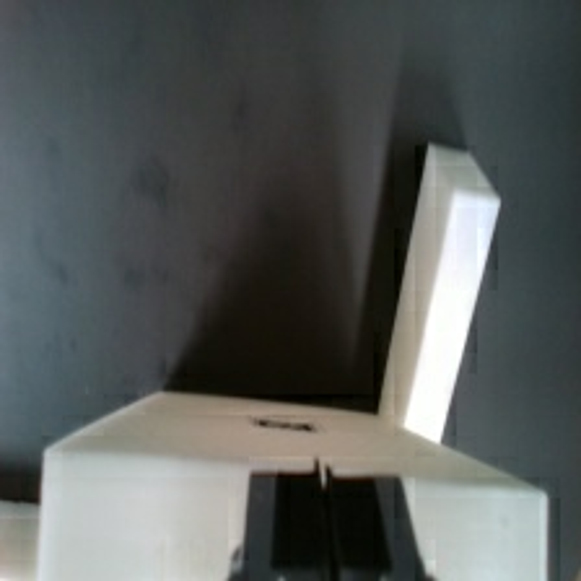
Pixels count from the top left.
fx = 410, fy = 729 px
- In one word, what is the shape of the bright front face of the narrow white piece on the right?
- Rectangular
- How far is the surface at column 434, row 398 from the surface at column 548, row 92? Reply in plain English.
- I get 0.094m.
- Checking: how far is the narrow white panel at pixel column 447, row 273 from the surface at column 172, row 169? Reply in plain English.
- Around 0.124m.
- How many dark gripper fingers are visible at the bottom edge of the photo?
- Two fingers
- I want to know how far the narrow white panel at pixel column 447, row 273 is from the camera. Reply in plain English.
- I'd say 0.176m.
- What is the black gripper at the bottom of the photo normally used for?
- It is normally used for grasping and holding objects.
